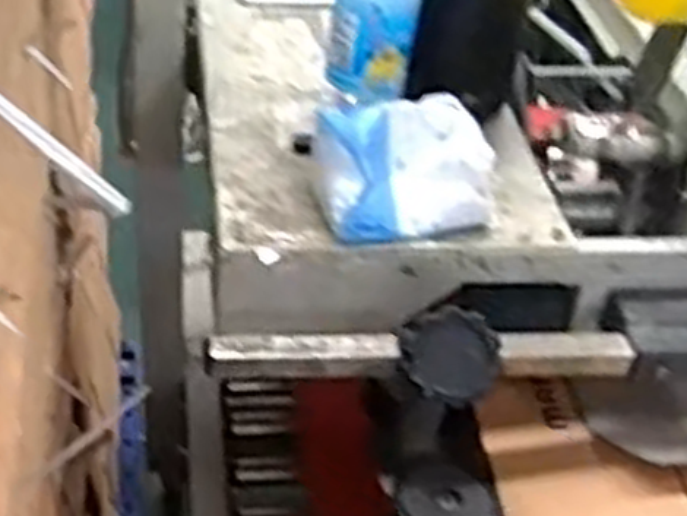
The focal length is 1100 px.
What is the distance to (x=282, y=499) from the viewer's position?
1.260 metres

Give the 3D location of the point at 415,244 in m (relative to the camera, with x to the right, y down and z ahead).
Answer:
(0.051, -0.010, 0.822)

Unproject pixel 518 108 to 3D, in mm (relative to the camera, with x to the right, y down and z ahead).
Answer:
(152, -133, 1013)

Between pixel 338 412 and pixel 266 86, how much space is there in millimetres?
490

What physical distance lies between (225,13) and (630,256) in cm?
45.2

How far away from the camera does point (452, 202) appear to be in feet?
2.696

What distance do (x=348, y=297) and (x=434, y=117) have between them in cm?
14.6

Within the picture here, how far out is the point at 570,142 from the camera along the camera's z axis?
3.196ft

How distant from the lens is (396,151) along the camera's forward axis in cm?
82.1

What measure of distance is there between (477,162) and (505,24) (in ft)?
0.498

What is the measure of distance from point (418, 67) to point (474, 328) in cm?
25.2

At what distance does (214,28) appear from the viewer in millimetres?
1055

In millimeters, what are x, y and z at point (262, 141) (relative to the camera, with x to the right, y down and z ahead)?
(-67, -96, 903)

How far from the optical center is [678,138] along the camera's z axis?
953 millimetres

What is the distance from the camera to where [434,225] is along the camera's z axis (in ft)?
2.699

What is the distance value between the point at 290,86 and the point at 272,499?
51.1 cm

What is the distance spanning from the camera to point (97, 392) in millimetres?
1435

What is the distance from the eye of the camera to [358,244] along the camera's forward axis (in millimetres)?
817
